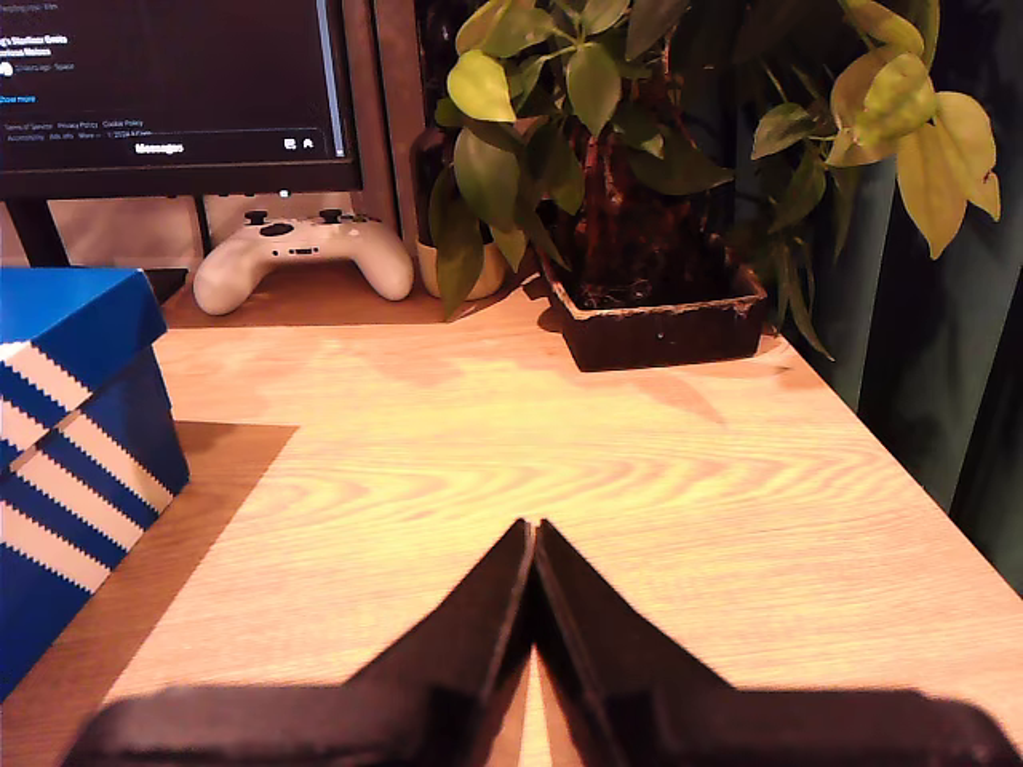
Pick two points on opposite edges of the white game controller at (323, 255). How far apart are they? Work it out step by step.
Actual size ~ 14.9 cm
Edges: (199, 265), (403, 249)
Size in the image = sqrt((403 - 199)**2 + (265 - 249)**2) = 205 px
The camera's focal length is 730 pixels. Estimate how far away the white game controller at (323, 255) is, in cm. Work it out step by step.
Depth = focal length * actual size / size in the image = 730 * 14.9 / 205 = 53.1 cm
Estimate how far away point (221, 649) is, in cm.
28.1
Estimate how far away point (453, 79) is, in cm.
40.3
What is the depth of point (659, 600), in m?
0.29
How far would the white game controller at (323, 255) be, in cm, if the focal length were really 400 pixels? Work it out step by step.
Depth = focal length * actual size / size in the image = 400 * 14.9 / 205 = 29.1 cm
